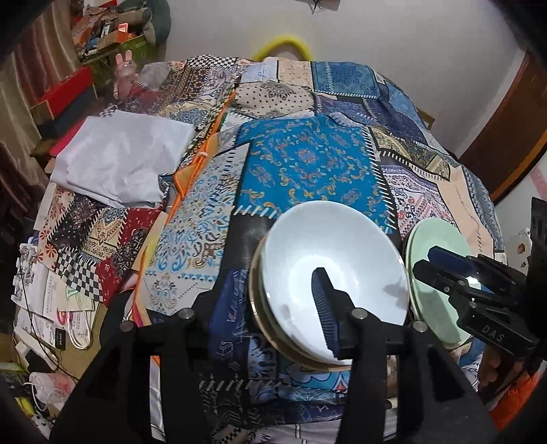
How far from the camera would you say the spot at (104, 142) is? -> roughly 40.5 cm
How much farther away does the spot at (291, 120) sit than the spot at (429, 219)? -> roughly 9.6 cm
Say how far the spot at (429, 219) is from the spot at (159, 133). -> roughly 60.0 cm
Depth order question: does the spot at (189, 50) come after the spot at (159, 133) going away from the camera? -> yes
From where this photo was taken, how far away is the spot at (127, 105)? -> roughly 56.0 cm
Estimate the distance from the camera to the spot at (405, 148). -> roughly 35.5 cm
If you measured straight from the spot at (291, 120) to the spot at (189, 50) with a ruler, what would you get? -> roughly 145.6 cm
